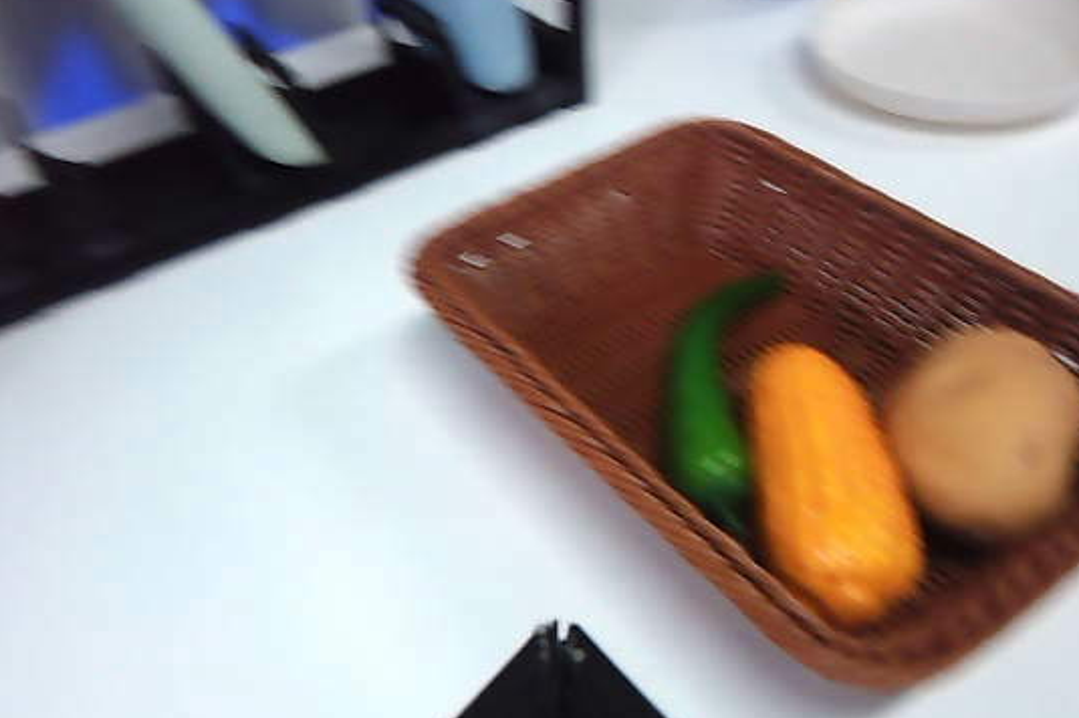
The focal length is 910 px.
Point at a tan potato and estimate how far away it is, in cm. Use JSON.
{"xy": [989, 432], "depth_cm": 29.2}
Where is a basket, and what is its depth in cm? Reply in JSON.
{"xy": [565, 289], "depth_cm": 45.2}
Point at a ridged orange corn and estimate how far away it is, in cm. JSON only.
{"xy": [827, 481], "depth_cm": 30.6}
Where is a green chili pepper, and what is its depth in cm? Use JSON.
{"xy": [704, 400], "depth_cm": 36.0}
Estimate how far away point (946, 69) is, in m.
0.616
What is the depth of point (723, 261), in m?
0.474
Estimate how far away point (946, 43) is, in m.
0.640
